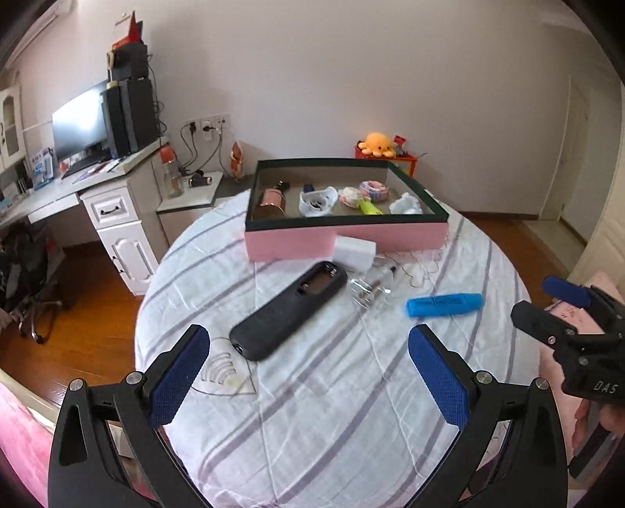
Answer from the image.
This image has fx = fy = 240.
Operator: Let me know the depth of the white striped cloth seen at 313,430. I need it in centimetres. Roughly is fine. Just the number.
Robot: 15
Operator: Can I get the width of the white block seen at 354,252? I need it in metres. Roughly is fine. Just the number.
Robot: 0.05
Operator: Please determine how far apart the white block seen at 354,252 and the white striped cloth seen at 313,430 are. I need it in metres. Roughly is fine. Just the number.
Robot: 0.19
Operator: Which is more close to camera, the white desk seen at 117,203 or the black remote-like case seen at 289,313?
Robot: black remote-like case
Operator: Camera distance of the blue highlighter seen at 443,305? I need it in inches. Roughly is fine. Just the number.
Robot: 9
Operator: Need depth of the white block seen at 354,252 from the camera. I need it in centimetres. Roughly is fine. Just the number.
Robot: 27
